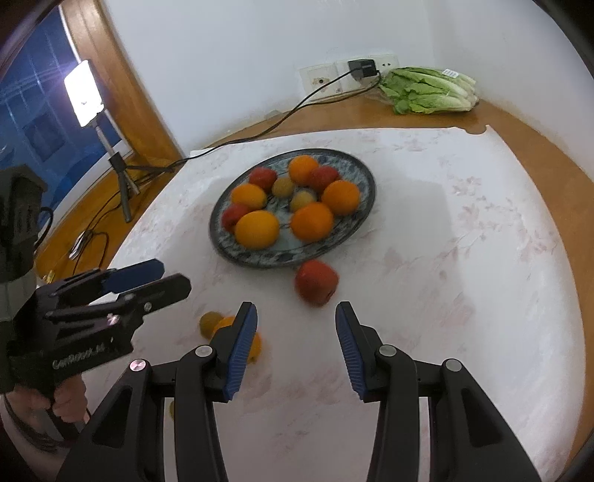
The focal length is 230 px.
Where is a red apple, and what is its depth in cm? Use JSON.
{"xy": [316, 280], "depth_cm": 15.1}
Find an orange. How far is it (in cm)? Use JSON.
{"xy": [312, 223], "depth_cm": 17.6}
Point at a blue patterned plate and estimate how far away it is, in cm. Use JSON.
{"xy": [287, 251], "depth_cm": 19.7}
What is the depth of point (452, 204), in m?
0.18
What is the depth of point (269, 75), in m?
0.40
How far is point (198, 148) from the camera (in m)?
0.48
